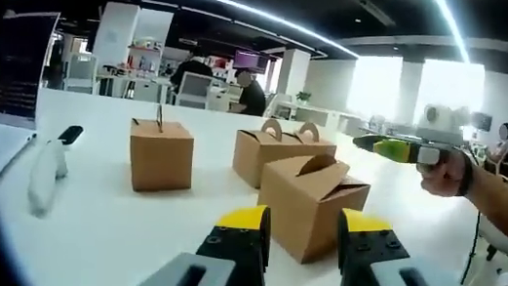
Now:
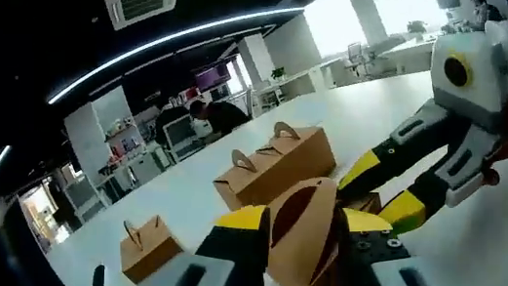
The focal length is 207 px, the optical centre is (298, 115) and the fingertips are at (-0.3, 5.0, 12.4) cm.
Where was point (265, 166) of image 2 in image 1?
[288, 142]
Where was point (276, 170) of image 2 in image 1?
[296, 148]
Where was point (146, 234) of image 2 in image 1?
[168, 126]
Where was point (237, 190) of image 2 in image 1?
[262, 143]
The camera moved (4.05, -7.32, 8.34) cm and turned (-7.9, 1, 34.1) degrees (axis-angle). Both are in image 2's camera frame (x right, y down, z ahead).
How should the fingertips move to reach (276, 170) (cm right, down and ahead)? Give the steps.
Match in image 1: (296, 148)
Lens distortion: small
With the camera's turn undone = (296, 148) rotated by (7.9, -1, -34.1) degrees = (303, 117)
Parallax in y = 117 − 170 = -53 px
Pixels from centre = 117 − 115 = 2 px
Depth = (focal length × move down − pixels from centre × move ahead) ÷ parallax = (207 × (-7.32) − 2 × 8.34) ÷ (-53) = (-1515.24 − 16.68) ÷ (-53) = -1531.92 ÷ (-53) = 28.9 cm
Right of the camera ≈ -3.2 cm
Down from the camera ≈ 7.8 cm
From the fingertips = (right, down, depth) − fingertips = (-3.2, 7.8, 28.9) − (-0.3, 5.0, 12.4) = (-2.9, 2.8, 16.5) cm
Is that point where the fingertips would close? no
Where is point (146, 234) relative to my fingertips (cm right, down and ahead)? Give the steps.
Match in image 1: (168, 126)
Lens distortion: too large to triangulate
Depth ≈ 19.4 cm
Right of the camera ≈ -21.4 cm
Down from the camera ≈ 16.8 cm
From the fingertips = (right, down, depth) − fingertips = (-21.4, 16.8, 19.4) − (-0.3, 5.0, 12.4) = (-21.1, 11.8, 7.0) cm
Is that point where the fingertips would close? no
